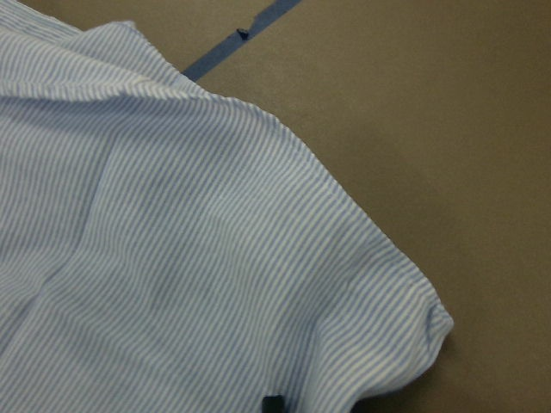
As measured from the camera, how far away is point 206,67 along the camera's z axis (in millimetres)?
206

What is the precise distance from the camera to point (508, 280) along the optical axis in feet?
0.518

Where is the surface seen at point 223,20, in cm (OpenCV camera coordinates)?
(-2.9, -10.0, 21.4)

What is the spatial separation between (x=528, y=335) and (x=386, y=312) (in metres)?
0.057

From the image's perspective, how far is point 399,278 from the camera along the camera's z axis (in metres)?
0.150

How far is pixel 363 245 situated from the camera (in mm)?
153

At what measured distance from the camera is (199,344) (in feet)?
0.523

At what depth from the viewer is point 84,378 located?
0.158 metres

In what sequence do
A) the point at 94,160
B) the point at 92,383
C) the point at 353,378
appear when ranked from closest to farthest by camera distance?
the point at 353,378
the point at 92,383
the point at 94,160

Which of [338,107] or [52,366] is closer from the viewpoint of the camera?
[52,366]

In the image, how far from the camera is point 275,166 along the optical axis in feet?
0.554

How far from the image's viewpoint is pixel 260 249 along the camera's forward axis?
0.157m

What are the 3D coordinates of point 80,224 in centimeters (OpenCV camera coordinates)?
(-8.8, 0.9, 17.9)

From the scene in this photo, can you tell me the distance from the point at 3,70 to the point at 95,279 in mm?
115

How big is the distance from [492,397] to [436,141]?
0.344ft

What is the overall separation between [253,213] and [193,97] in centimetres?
5.8

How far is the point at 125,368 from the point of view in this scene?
0.159 m

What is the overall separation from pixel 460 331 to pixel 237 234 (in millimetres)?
96

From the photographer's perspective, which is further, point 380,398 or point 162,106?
point 162,106

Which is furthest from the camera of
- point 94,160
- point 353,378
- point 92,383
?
point 94,160

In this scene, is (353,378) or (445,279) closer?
(353,378)

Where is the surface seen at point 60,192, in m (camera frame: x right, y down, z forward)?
(-0.098, -0.006, 0.181)

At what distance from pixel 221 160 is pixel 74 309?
88 millimetres
